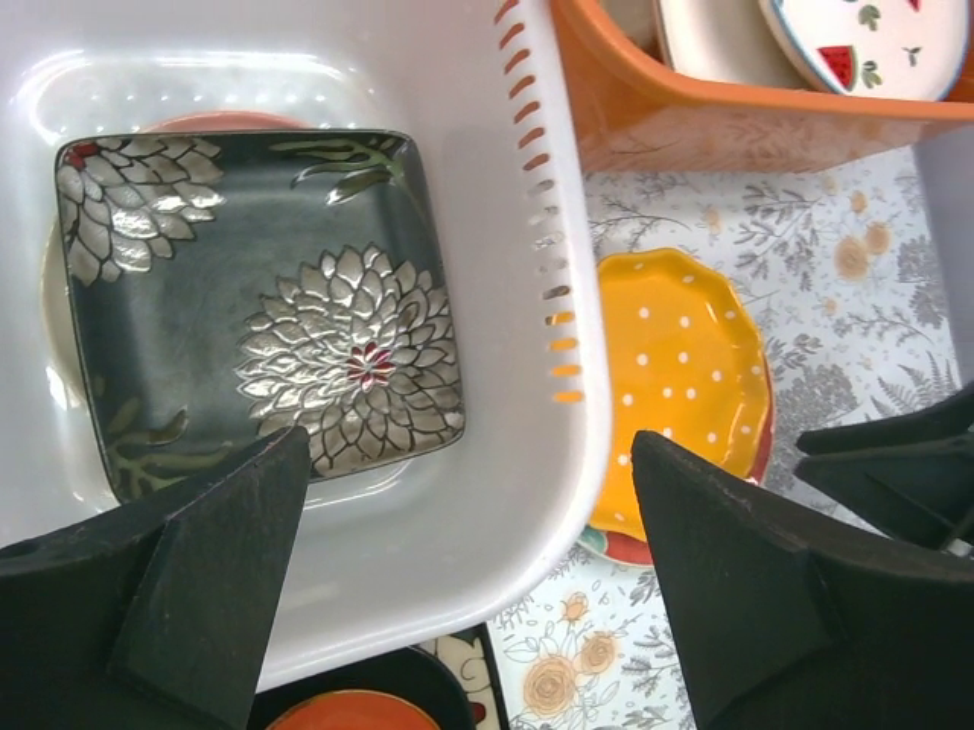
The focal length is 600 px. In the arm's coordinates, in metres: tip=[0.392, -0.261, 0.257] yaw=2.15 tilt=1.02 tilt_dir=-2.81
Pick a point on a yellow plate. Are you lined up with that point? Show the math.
Yellow plate: pixel (681, 335)
Going straight down, the gripper lands at: (338, 433)
Error right in the image ~ 0.234 m
Error up in the image ~ 0.069 m
Image right, in the arm's axes = (cos(yaw), sin(yaw)) = (cos(2.15), sin(2.15)) = (-0.547, 0.837)
Image up, in the arm's axes = (-sin(yaw), cos(yaw)) = (-0.837, -0.547)
Move = error right * image right + error up * image up = 0.234 * (-0.547, 0.837) + 0.069 * (-0.837, -0.547) = (-0.186, 0.158) m
Target = tip + move = (0.392, -0.261) + (-0.186, 0.158) = (0.206, -0.103) m
Length of the move = sqrt((-0.186)**2 + 0.158**2) = 0.244 m
Lined up (within 0.02 m)? 0.244 >= 0.02, so no
